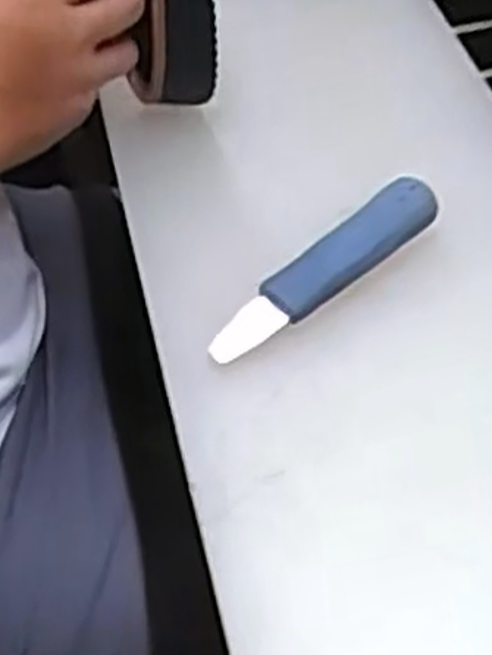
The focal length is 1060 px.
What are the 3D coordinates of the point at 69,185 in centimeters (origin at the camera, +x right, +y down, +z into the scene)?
(-14.6, -11.7, 90.7)

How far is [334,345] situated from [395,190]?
0.102 metres

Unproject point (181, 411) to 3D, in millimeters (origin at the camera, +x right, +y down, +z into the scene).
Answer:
(-31, 41, 511)

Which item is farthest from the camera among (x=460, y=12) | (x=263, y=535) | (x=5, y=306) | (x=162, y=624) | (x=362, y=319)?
(x=460, y=12)

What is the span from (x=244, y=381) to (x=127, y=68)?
212 mm

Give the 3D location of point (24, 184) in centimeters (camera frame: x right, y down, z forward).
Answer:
(-18.5, -11.9, 91.3)

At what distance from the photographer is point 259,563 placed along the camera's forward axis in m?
0.451

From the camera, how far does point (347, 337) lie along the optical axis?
1.740 feet

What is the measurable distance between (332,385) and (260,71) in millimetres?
290

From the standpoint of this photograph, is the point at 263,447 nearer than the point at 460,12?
Yes

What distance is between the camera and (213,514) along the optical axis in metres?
0.466

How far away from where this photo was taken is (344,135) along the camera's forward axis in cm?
77.0

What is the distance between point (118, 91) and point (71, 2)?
60 millimetres

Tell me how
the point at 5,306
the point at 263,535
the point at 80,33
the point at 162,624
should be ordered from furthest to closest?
the point at 162,624 > the point at 5,306 > the point at 80,33 > the point at 263,535

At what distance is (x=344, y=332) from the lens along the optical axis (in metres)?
0.535

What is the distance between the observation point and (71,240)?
96.7 cm

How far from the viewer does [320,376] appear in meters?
0.517

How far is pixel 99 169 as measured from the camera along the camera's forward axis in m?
0.883

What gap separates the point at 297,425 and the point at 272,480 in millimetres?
32

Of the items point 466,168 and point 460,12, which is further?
point 460,12

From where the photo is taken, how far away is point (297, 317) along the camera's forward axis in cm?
54.4
